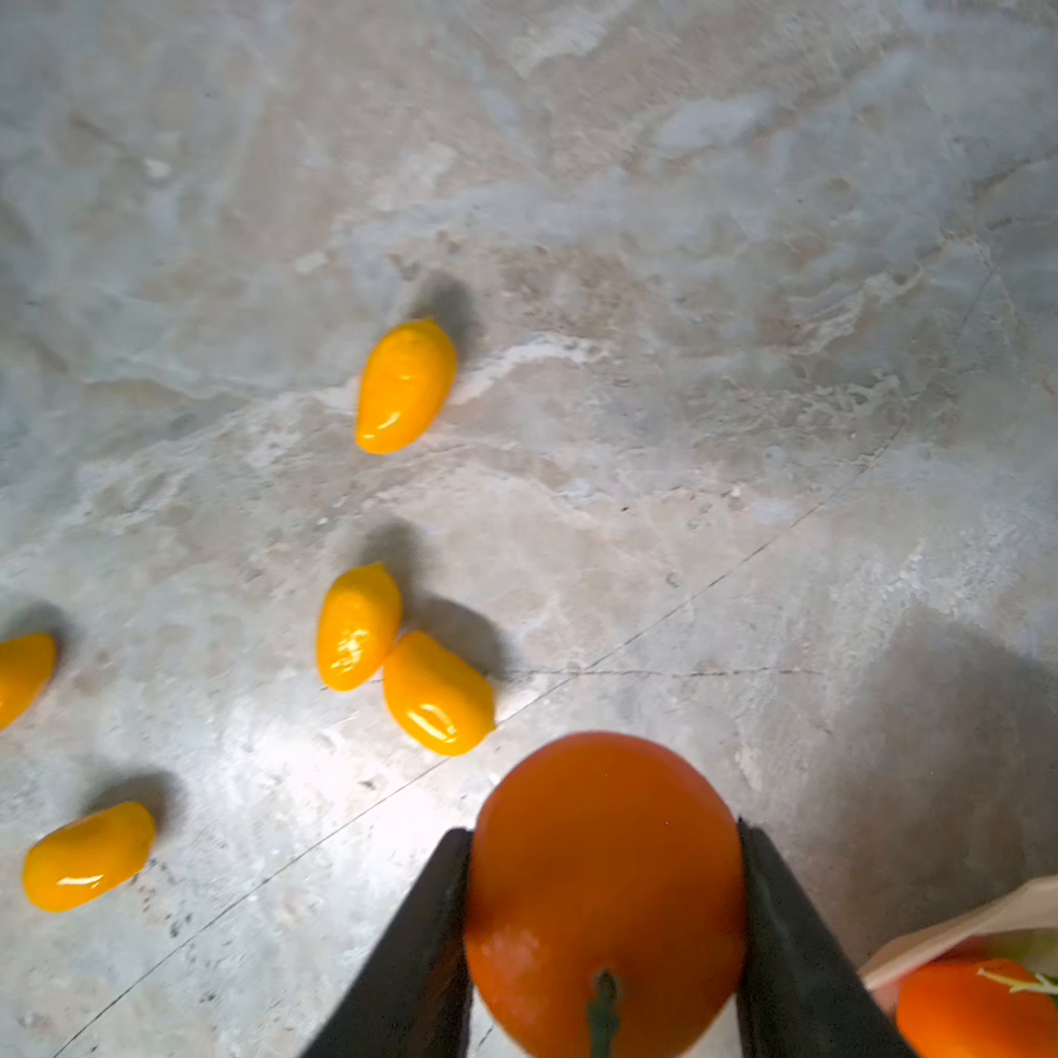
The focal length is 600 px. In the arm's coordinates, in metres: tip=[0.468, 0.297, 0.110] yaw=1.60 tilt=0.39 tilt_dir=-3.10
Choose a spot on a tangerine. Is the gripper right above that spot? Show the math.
Tangerine: at (604, 870)
Going straight down, the gripper lands at: (595, 862)
Gap right in the image: about 0.001 m
Gap up in the image: about 0.009 m
Image right, in the arm's axes = (cos(yaw), sin(yaw)) = (cos(1.60), sin(1.60)) = (-0.029, 1.000)
Image up, in the arm's axes = (-sin(yaw), cos(yaw)) = (-1.000, -0.029)
Move = gap right * image right + gap up * image up = 0.001 * (-0.029, 1.000) + 0.009 * (-1.000, -0.029) = (-0.009, 0.001) m
New position = tip + move = (0.468, 0.297) + (-0.009, 0.001) = (0.459, 0.298) m
Distance to move = sqrt((-0.009)^2 + 0.001^2) = 0.009 m
Lined up (within 0.02 m)? 0.009 < 0.02, so yes
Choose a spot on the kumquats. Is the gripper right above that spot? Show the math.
Kumquats: at (404, 385)
Going straight down, the gripper lands at: (595, 862)
Gap right in the image: about -0.055 m
Gap up in the image: about 0.081 m
Image right, in the arm's axes = (cos(yaw), sin(yaw)) = (cos(1.60), sin(1.60)) = (-0.029, 1.000)
Image up, in the arm's axes = (-sin(yaw), cos(yaw)) = (-1.000, -0.029)
Move = gap right * image right + gap up * image up = -0.055 * (-0.029, 1.000) + 0.081 * (-1.000, -0.029) = (-0.079, -0.057) m
New position = tip + move = (0.468, 0.297) + (-0.079, -0.057) = (0.389, 0.240) m
Distance to move = sqrt((-0.079)^2 + (-0.057)^2) = 0.097 m
Lined up (within 0.02 m)? 0.097 >= 0.02, so no
